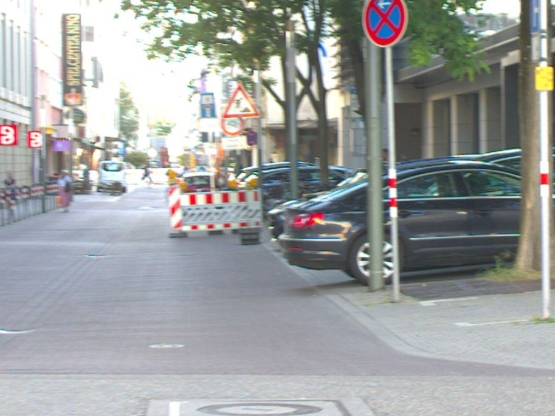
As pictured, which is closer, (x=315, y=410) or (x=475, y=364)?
(x=315, y=410)

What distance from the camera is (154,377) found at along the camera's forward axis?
14.2m

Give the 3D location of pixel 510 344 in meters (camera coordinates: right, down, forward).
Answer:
(1.84, 1.07, 16.50)

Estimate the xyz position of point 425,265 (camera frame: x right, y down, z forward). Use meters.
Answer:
(1.80, 0.69, 25.33)

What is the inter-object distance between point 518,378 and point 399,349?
285cm

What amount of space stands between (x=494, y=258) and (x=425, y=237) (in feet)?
2.92

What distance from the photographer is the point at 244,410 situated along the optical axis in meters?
12.0

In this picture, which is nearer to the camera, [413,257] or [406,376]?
[406,376]

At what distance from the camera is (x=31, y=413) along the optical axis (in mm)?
11775

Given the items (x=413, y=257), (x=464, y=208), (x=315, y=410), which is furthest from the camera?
(x=413, y=257)

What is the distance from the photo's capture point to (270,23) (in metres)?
39.4

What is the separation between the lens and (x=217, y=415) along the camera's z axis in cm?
1188

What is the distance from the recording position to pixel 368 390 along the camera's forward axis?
13.2m

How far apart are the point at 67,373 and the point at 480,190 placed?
11514mm

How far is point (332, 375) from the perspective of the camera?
14256mm

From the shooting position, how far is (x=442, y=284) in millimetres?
23340

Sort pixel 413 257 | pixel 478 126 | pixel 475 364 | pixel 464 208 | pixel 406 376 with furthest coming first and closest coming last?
1. pixel 478 126
2. pixel 413 257
3. pixel 464 208
4. pixel 475 364
5. pixel 406 376

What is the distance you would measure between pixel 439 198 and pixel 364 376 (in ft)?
36.7

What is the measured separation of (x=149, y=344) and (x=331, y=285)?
28.8 ft

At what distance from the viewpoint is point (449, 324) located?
18895 millimetres

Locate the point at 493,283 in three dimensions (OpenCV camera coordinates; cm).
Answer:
(235, 83, 2275)

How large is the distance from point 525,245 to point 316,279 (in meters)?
3.89
